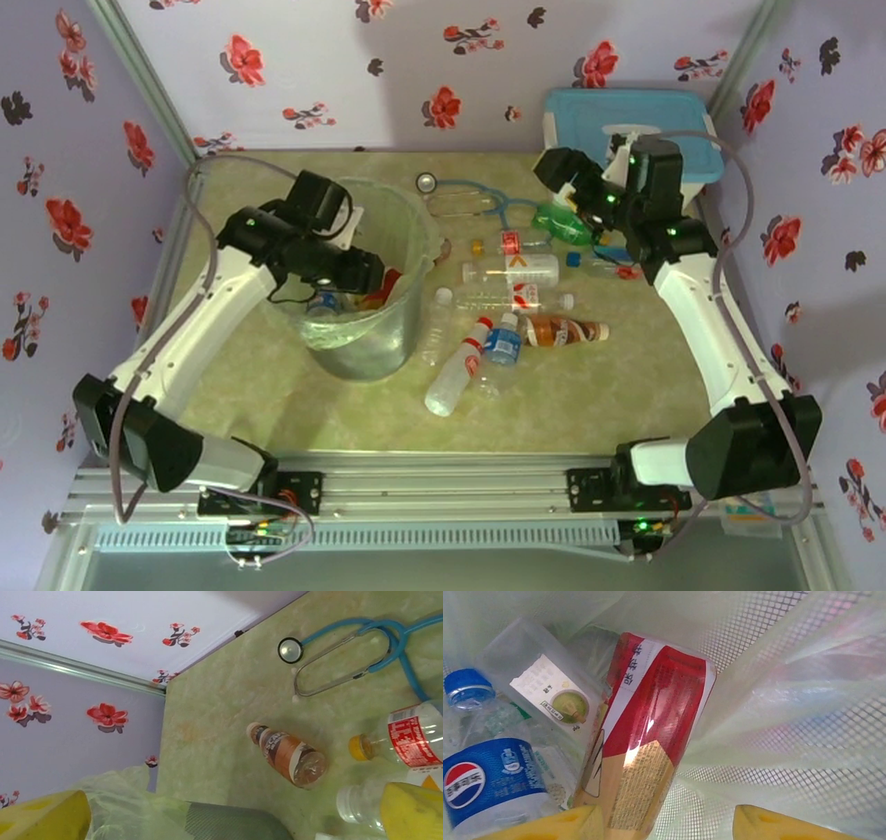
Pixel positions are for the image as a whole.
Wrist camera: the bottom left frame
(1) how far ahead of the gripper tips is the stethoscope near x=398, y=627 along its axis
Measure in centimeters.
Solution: 29.2
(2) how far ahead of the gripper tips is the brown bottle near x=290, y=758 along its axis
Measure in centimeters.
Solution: 24.0
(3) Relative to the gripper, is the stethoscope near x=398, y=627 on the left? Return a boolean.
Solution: False
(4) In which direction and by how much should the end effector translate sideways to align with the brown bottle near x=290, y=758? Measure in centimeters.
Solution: right: 8.0
